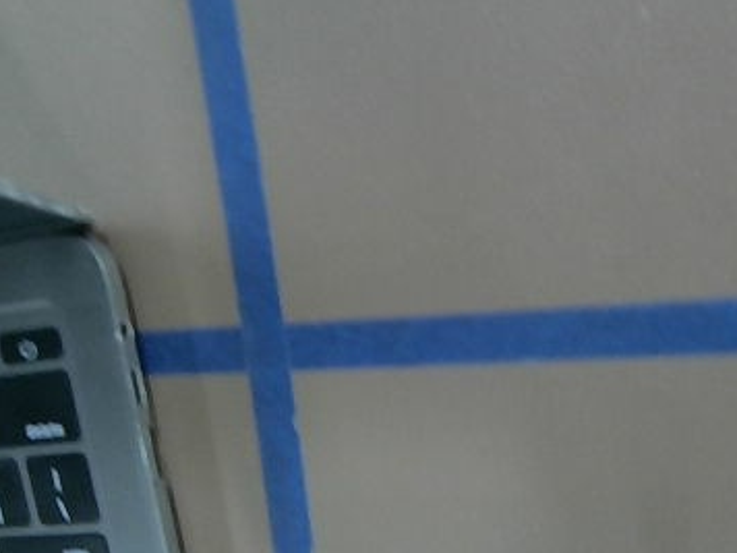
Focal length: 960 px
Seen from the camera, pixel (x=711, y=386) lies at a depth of 0.183 metres.
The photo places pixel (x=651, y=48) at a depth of 0.182 metres.
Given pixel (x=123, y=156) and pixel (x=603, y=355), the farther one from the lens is pixel (x=123, y=156).
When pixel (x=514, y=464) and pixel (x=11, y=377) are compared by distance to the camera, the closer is pixel (x=514, y=464).
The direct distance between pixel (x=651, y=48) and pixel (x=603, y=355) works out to 0.060 metres.
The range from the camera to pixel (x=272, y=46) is 0.209 metres.
